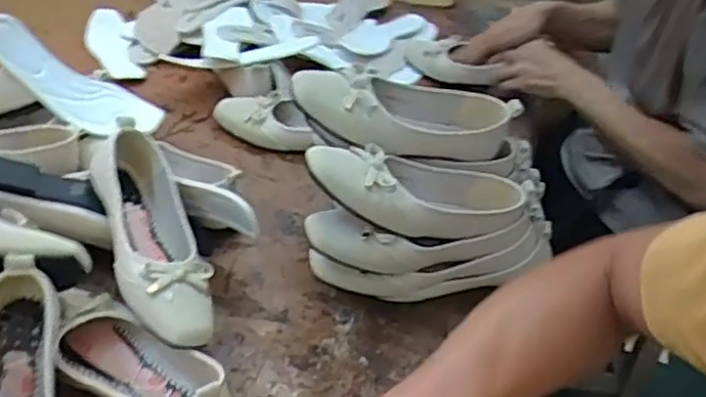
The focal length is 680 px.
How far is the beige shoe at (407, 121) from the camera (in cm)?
72.0
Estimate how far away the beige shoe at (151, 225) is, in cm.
66.4
